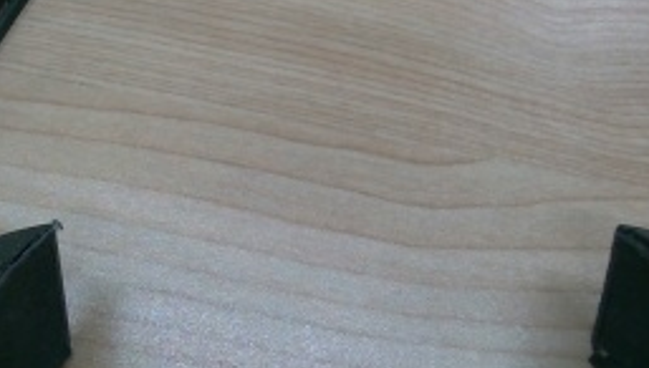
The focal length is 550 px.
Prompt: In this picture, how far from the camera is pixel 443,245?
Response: ~10.6 cm

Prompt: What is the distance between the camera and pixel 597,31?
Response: ~13.6 cm

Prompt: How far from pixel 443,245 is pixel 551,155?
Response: ~3.2 cm

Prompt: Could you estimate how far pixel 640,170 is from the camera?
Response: ~11.7 cm

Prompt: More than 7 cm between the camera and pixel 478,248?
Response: yes

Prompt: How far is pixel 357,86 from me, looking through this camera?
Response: ~12.3 cm

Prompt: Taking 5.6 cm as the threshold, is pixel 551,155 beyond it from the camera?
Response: yes

